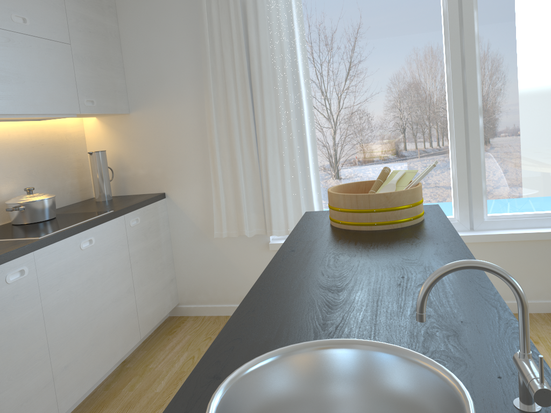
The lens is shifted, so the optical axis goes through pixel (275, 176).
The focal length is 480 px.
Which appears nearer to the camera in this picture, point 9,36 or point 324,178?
point 9,36

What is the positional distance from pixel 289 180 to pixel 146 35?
1.45 m

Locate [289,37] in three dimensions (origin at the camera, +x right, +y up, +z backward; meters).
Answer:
(0.09, 0.92, -3.16)

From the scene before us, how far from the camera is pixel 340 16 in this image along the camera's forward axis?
3187mm

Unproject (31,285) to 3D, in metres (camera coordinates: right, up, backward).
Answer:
(-1.09, -0.49, -2.13)

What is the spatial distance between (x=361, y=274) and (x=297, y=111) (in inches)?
79.7

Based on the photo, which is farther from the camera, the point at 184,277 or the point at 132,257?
the point at 184,277

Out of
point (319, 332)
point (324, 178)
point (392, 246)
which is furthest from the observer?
point (324, 178)

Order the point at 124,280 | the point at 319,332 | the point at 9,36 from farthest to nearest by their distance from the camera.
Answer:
the point at 124,280, the point at 9,36, the point at 319,332

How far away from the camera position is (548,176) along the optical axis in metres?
3.05

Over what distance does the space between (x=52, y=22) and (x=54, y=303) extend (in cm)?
156

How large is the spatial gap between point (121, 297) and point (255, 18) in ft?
6.43

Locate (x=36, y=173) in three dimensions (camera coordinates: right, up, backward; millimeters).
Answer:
(-1531, 20, -3056)

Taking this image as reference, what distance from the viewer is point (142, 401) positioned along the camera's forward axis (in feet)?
8.19

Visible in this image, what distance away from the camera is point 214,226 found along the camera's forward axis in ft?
11.1

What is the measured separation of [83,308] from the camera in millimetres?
2484

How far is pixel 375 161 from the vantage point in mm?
3263

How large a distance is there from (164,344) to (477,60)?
2.74 m

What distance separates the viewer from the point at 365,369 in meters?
0.90

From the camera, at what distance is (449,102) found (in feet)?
10.2

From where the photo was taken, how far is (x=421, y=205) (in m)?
1.84

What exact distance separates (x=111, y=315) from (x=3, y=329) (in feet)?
2.64
